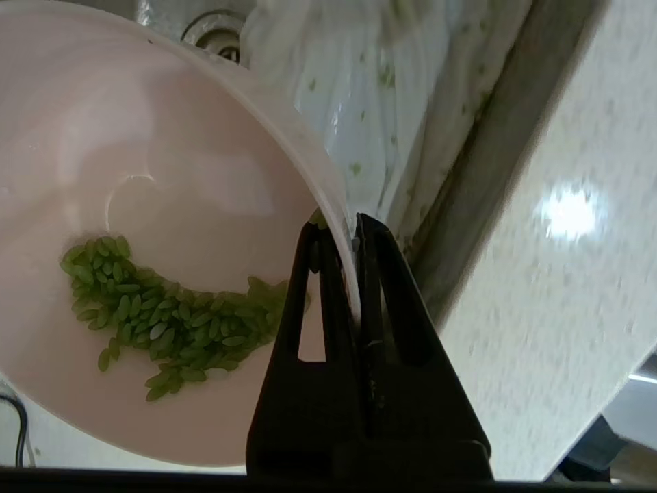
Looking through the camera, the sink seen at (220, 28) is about 47.1 centimetres away.
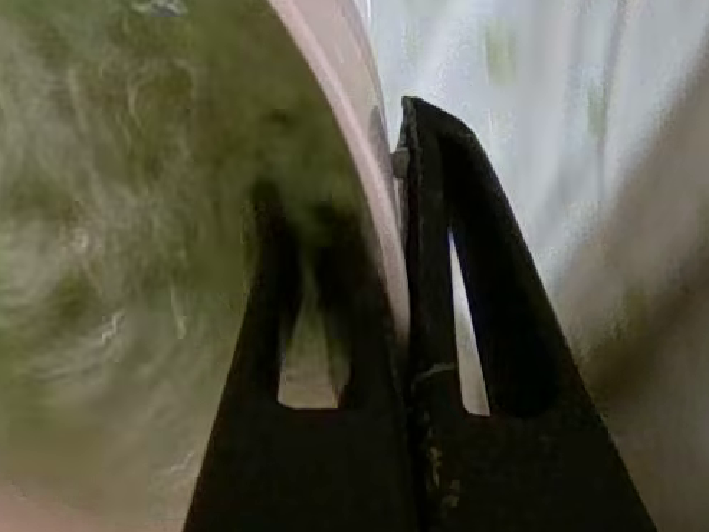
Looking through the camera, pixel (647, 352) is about 40.6 centimetres away.
